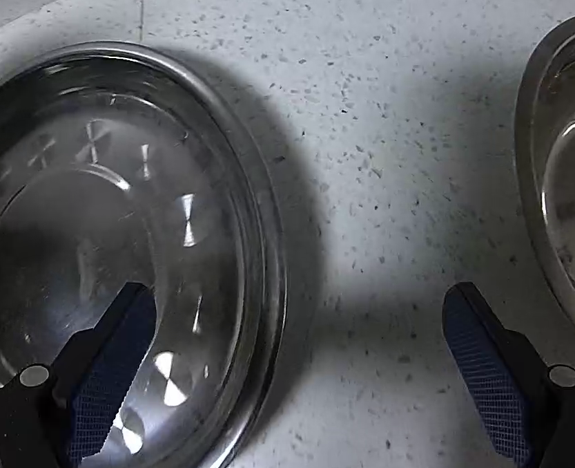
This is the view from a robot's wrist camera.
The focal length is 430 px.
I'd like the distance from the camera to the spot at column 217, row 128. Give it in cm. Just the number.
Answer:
15.0
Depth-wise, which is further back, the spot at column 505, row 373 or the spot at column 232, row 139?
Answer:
spot at column 232, row 139
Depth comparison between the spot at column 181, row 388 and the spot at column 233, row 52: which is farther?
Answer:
spot at column 233, row 52
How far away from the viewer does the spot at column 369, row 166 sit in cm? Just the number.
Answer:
15.4
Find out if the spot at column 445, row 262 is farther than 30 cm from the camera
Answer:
no
